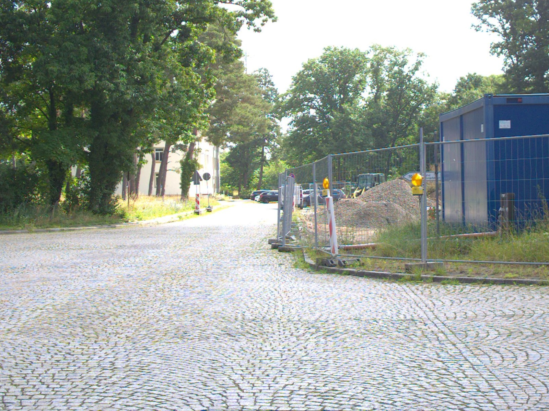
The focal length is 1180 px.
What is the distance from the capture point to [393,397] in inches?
333

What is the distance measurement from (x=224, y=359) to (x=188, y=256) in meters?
15.6

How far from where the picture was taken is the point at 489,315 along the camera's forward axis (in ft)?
43.3

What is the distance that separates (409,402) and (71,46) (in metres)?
47.9

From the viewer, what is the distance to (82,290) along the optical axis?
55.6 feet

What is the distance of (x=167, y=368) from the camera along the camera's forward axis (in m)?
9.65

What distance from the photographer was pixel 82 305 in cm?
1492

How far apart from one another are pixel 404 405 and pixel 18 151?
173 ft

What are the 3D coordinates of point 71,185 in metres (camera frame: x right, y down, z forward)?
(-10.11, -1.01, 58.61)

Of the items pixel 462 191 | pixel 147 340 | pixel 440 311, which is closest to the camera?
pixel 147 340

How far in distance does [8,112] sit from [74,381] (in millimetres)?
44759

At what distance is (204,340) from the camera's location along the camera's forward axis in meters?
11.6

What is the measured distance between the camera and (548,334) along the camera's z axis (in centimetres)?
1162

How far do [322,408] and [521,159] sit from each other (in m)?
14.7

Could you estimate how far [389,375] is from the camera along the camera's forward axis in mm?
9516

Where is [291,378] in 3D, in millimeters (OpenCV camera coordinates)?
(135, 1351, 9210)

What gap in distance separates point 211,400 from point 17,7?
47687 millimetres

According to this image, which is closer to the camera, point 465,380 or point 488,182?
point 465,380

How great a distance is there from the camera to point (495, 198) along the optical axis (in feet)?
72.5

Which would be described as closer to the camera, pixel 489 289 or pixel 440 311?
pixel 440 311

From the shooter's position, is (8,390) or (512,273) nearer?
(8,390)

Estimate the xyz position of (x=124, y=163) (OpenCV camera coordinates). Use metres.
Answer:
(-7.17, -2.01, 56.01)

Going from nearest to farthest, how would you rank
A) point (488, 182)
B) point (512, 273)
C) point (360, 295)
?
point (360, 295) < point (512, 273) < point (488, 182)
